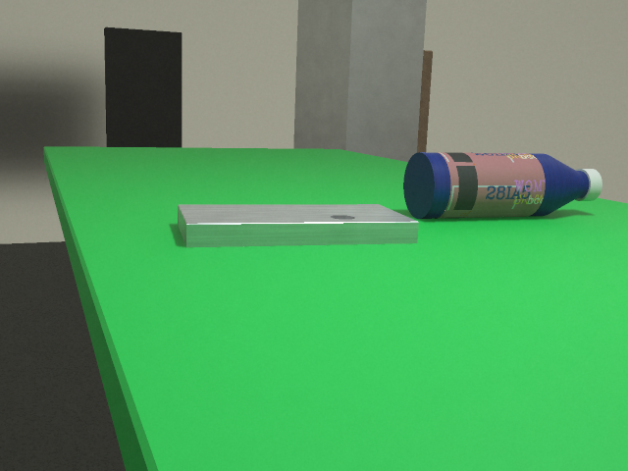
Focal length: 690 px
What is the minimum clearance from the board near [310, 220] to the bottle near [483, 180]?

Approximately 0.043 metres

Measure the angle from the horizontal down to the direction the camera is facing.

Approximately 11 degrees

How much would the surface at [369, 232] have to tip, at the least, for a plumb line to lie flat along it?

Approximately 0 degrees

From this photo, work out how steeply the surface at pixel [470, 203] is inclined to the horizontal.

Approximately 64 degrees

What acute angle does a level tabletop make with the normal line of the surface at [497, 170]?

Approximately 34 degrees

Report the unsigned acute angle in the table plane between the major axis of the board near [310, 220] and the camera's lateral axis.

Approximately 15 degrees

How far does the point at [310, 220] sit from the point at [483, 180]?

Approximately 0.181 metres

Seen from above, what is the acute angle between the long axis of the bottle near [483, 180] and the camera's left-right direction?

Approximately 19 degrees

